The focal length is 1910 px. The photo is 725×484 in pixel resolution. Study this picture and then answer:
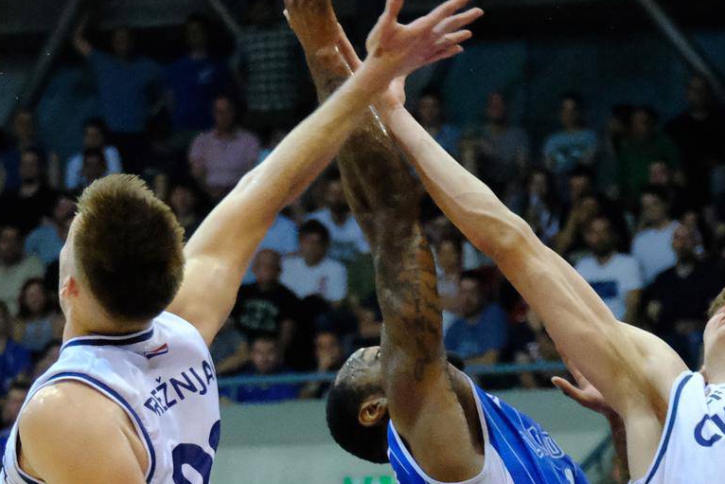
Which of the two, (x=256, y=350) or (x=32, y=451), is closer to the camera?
(x=32, y=451)

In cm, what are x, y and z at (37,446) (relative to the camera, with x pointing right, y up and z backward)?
(-72, -45, -424)

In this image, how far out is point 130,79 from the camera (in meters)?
19.0

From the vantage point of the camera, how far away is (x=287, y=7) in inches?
226

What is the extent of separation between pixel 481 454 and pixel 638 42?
14590mm

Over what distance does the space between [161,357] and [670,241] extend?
36.0ft

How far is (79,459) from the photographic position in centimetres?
419

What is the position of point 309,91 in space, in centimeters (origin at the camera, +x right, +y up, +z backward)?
(-52, 146, -1852)

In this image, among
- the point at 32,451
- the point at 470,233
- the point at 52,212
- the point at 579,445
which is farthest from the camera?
the point at 52,212

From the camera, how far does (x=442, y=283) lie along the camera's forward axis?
15.3m

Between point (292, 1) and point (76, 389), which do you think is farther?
point (292, 1)

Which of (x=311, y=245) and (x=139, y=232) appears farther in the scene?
(x=311, y=245)

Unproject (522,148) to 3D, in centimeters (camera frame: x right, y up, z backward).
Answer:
(147, 86, -1753)

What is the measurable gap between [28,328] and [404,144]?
10505 mm

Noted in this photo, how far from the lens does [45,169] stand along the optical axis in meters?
18.0

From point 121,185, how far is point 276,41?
45.2 ft

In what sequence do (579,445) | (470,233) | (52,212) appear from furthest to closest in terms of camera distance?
(52,212)
(579,445)
(470,233)

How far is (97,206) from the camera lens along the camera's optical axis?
436 cm

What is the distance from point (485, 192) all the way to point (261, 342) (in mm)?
9668

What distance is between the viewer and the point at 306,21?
19.2 ft

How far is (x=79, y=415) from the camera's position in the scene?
4231mm

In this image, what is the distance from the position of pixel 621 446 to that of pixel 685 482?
3.98 feet

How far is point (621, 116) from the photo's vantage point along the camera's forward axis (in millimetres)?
17275
